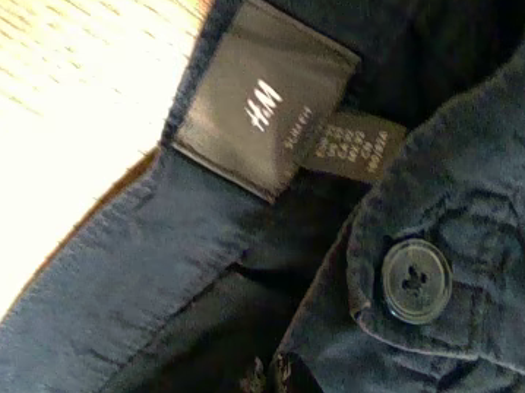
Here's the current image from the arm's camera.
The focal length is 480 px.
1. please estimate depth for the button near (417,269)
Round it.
13 centimeters
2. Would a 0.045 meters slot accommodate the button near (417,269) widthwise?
Yes
